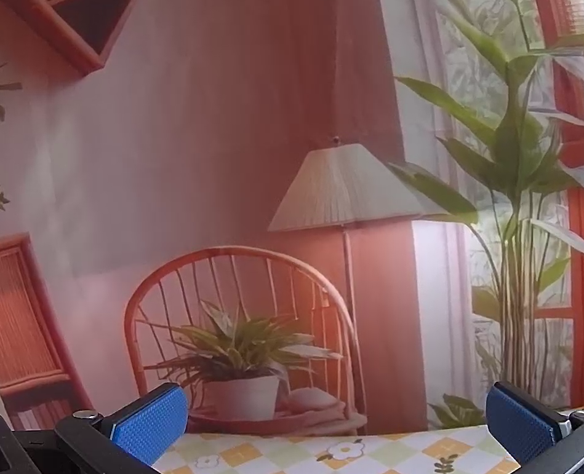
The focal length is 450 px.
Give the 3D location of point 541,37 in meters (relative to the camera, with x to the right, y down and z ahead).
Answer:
(0.417, -0.356, 0.654)

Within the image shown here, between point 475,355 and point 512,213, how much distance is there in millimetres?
260

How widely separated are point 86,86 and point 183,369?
534 millimetres

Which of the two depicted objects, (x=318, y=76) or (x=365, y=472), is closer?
(x=365, y=472)

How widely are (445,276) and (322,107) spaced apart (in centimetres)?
34.2

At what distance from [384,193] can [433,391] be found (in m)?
0.371

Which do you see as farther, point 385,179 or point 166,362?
point 166,362

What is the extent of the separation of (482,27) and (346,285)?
19.49 inches

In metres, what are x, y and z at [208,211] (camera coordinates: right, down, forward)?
(-0.133, -0.041, 0.730)

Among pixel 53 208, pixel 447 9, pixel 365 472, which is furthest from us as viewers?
pixel 53 208

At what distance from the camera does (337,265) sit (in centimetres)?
74.3

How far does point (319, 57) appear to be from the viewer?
68.2 centimetres

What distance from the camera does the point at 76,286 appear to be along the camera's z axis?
0.766 meters

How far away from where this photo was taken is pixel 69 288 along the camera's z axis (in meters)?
0.768

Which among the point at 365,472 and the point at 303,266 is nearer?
the point at 365,472

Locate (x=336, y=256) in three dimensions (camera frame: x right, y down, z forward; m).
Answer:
(0.071, 0.032, 0.739)

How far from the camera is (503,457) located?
542mm

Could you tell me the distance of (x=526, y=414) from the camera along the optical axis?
0.097 meters

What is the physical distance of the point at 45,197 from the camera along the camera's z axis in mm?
733

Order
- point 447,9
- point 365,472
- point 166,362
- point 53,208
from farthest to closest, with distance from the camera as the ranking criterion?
point 166,362 > point 53,208 > point 447,9 > point 365,472

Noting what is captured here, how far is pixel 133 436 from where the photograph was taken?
0.096 meters

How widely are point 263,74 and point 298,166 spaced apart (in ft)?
0.517

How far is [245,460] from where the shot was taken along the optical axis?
0.660 m
